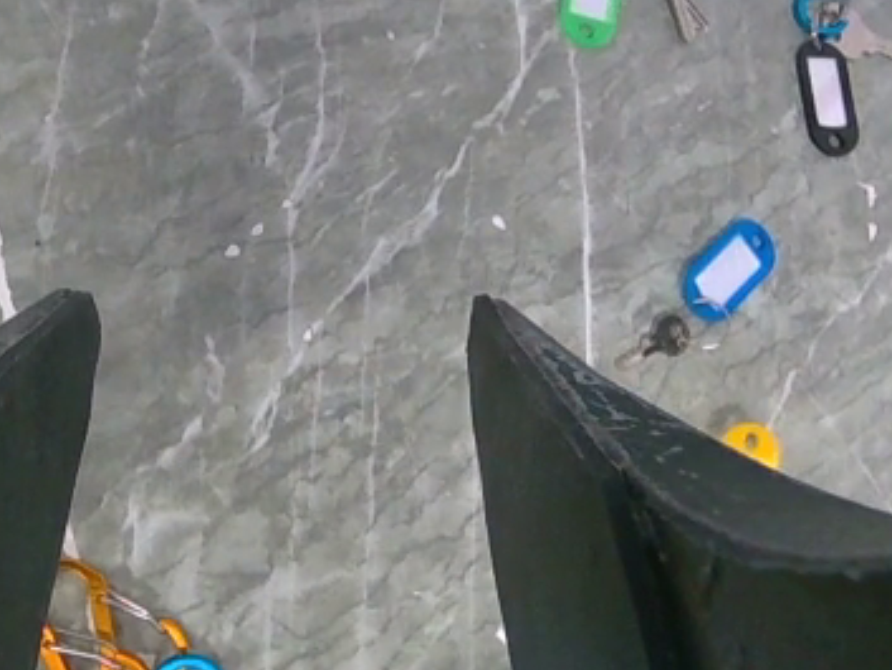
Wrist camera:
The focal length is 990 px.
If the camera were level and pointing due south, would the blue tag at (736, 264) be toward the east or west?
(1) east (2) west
(2) west
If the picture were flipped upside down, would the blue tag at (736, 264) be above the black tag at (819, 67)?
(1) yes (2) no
(1) yes
